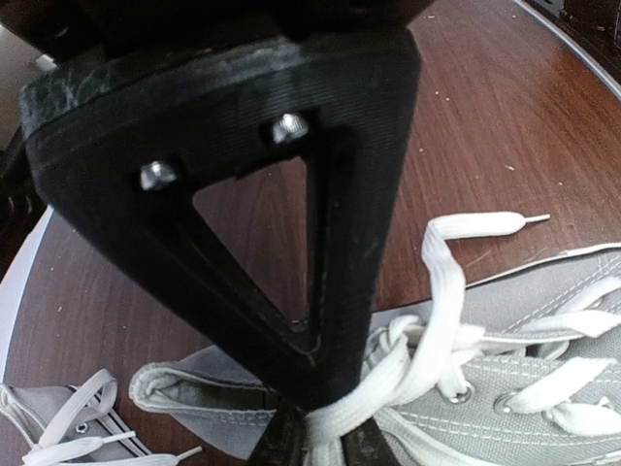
Q1. If the grey sneaker located at column 70, row 424 gets towed away from the middle of the image, which side goes first, left or right?
A1. Left

Q2. If the wrist rolled 180 degrees so the camera is upside down, would the grey sneaker located at column 70, row 424 show up to the left or right of the grey canvas shoe located at column 497, row 373?
A2. Right

